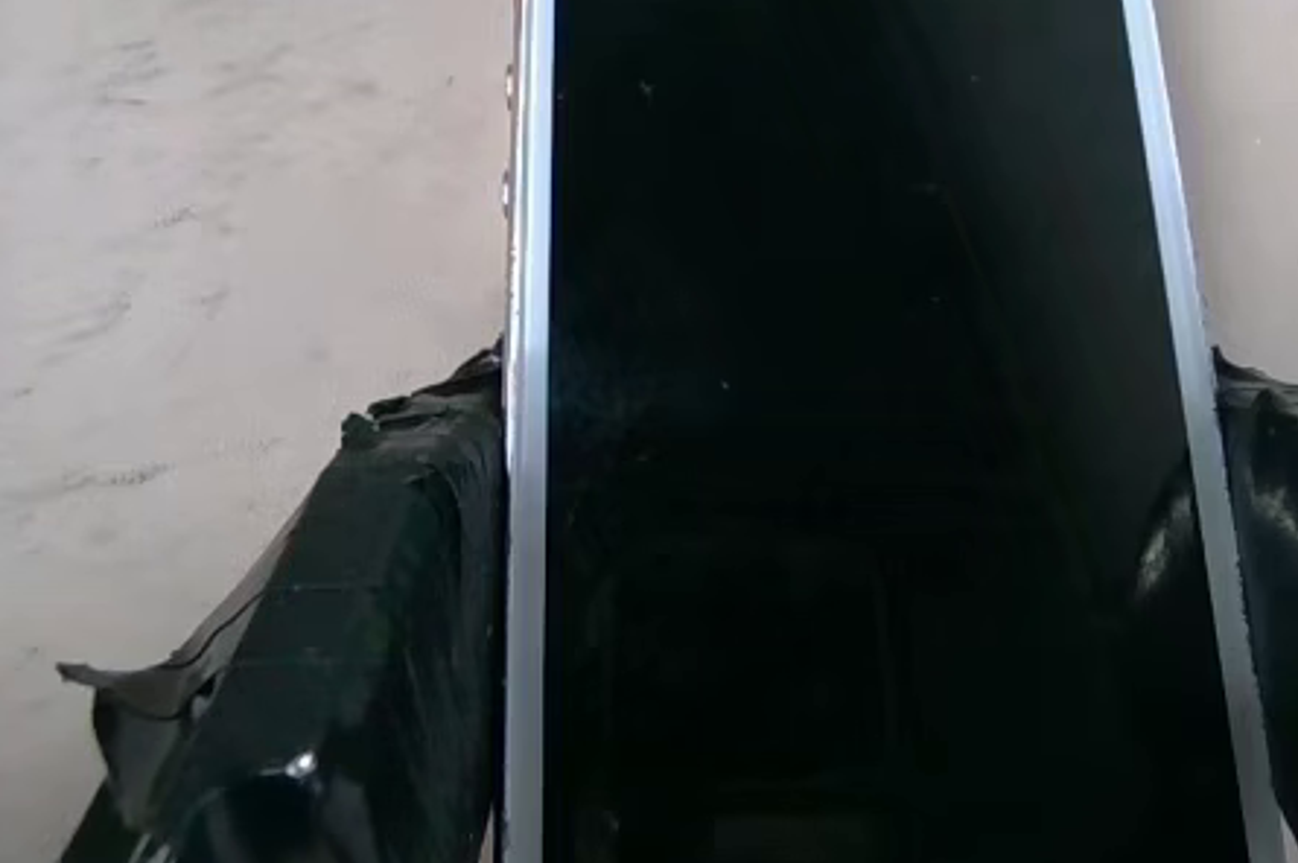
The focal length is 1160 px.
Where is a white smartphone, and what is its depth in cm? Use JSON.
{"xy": [861, 744], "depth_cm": 8.1}
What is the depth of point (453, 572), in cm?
7.3
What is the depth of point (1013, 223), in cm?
9.6
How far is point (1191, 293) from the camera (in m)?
0.095
